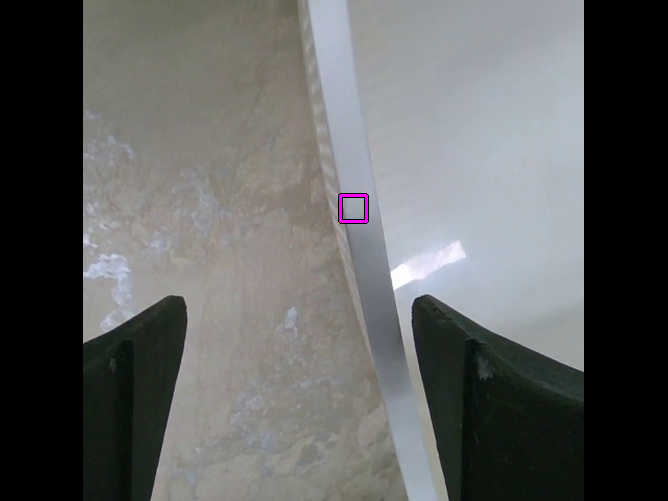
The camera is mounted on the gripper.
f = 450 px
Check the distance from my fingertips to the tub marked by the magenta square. 3.9 cm away.
